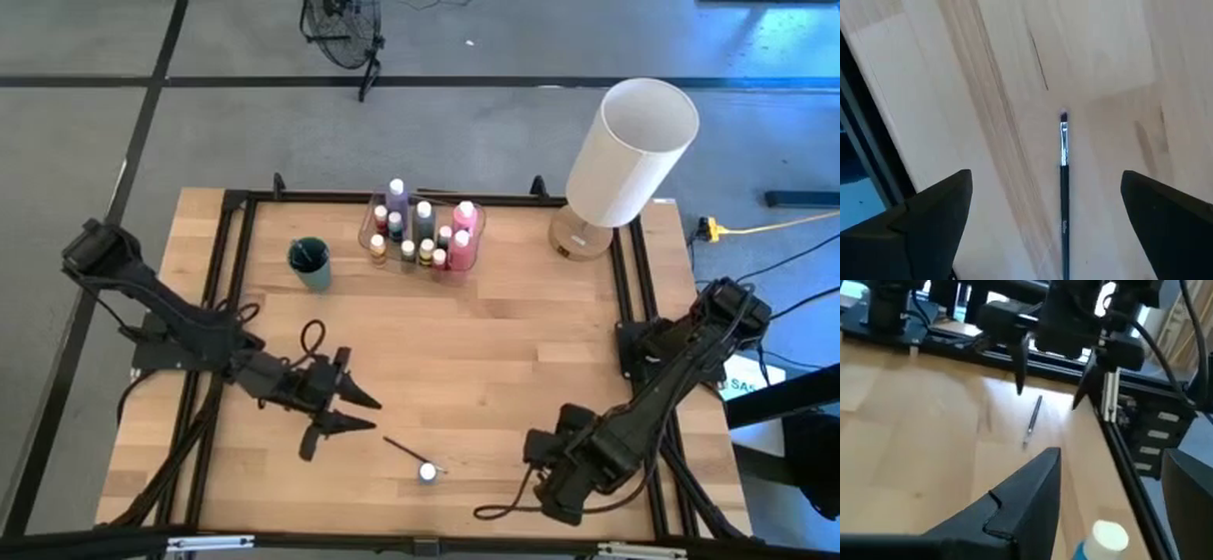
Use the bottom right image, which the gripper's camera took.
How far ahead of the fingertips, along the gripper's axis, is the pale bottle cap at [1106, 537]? About 0.110 meters.
